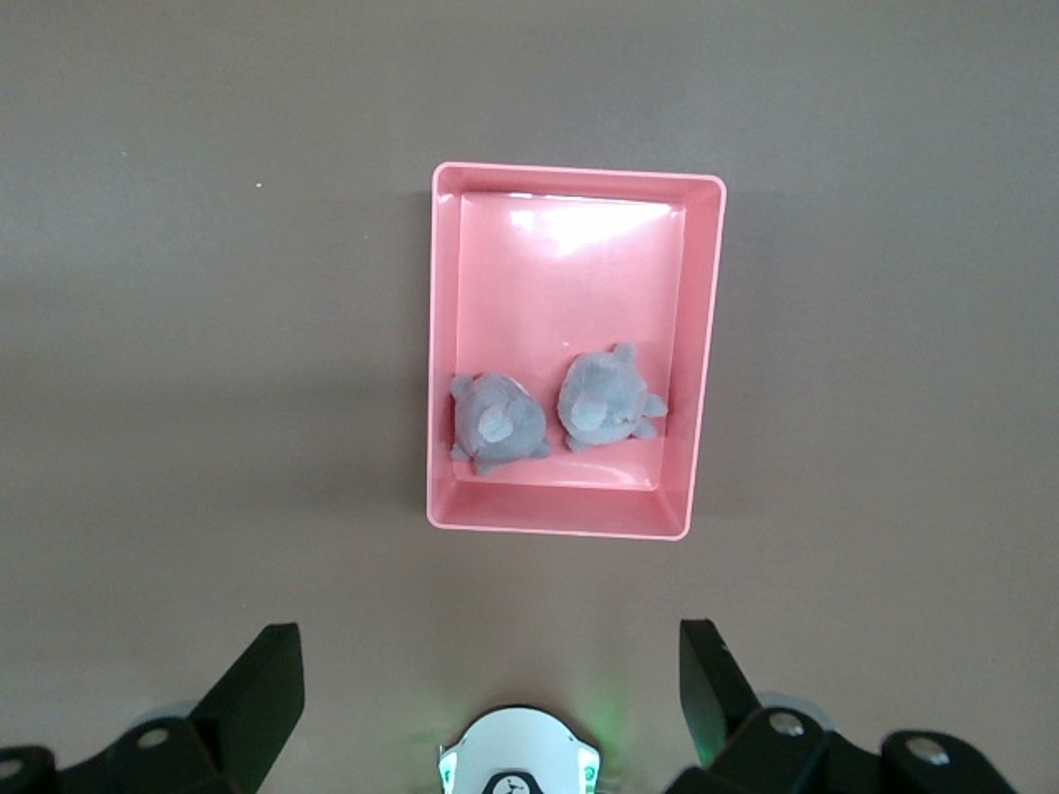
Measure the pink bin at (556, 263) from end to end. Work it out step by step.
True span: about 32.4 cm
Endpoints: (561, 532), (580, 169)
Apparent span = sqrt((580 - 561)^2 + (532 - 169)^2) = 363 px
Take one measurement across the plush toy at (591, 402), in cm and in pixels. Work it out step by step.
True span: about 8.6 cm
Endpoints: (558, 412), (646, 388)
Apparent span = sqrt((646 - 558)^2 + (412 - 388)^2) = 91 px
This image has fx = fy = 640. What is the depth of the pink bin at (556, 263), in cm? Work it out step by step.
Distance from the camera = focal length * true span / apparent span = 640 * 32.4 / 363 = 57.1 cm
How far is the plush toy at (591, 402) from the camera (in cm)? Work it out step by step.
Distance from the camera = focal length * true span / apparent span = 640 * 8.6 / 91 = 60.5 cm
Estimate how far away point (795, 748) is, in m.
0.098
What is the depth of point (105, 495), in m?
0.698
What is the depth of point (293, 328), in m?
0.651
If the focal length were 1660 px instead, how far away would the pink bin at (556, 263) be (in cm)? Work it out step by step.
Distance from the camera = focal length * true span / apparent span = 1660 * 32.4 / 363 = 148.2 cm
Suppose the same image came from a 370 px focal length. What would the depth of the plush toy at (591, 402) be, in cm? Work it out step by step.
Distance from the camera = focal length * true span / apparent span = 370 * 8.6 / 91 = 35.0 cm
